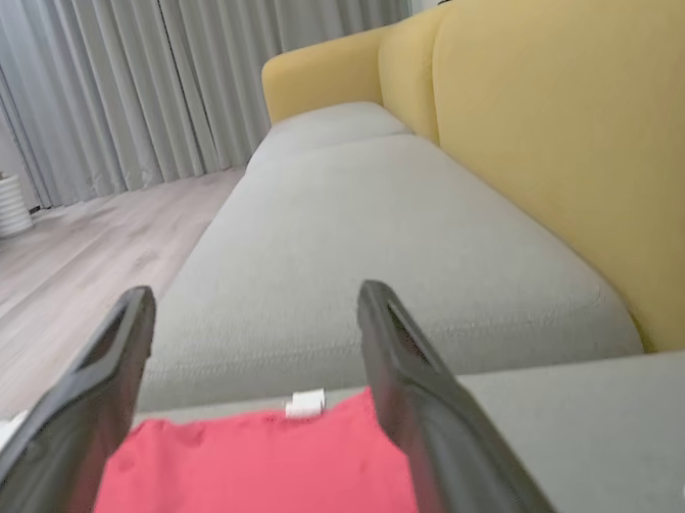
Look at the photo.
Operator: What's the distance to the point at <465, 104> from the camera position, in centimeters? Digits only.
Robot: 115.1
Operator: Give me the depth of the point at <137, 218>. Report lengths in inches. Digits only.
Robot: 105.9
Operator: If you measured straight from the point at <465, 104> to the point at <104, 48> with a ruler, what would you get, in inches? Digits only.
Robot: 120.9
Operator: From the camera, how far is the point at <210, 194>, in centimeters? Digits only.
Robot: 292.8
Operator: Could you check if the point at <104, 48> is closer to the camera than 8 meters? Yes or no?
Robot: yes
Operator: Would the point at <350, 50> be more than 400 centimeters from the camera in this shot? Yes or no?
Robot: no
